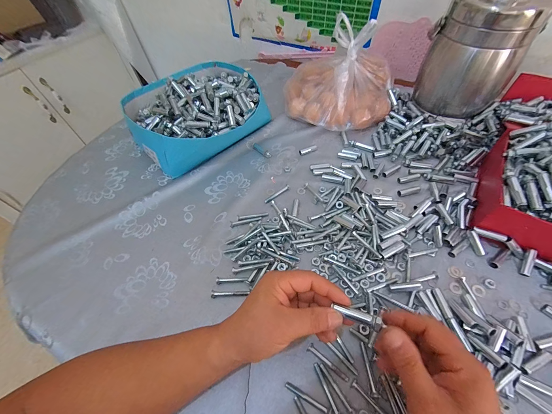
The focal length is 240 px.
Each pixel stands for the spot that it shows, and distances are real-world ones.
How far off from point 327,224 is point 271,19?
2.264 ft

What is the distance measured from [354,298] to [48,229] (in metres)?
0.537

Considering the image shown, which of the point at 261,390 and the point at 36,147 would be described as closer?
the point at 261,390

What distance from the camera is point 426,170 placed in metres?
0.460

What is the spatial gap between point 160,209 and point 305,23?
662 millimetres

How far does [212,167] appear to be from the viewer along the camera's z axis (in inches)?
19.87

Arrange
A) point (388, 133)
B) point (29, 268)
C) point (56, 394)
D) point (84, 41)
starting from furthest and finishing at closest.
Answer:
1. point (84, 41)
2. point (388, 133)
3. point (29, 268)
4. point (56, 394)

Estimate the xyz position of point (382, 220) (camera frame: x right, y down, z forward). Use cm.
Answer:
(17.5, 2.2, 39.3)

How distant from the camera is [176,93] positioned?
50.6 cm

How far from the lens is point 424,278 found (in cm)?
34.4

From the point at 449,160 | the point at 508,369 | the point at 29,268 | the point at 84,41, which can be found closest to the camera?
the point at 508,369

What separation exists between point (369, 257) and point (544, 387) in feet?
0.726

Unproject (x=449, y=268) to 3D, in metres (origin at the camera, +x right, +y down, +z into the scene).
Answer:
(0.257, 0.092, 0.355)

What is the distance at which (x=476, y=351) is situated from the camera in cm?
28.6

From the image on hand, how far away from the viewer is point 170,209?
44.9 cm

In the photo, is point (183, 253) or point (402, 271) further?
point (183, 253)

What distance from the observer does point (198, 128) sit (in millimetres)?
460

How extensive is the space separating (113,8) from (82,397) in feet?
4.268

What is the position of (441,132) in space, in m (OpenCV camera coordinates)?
(0.332, -0.149, 0.483)

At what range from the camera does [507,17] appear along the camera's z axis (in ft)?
1.290

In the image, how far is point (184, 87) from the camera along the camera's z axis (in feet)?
1.676

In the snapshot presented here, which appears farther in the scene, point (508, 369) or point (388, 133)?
point (388, 133)

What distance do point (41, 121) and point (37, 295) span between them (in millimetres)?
950
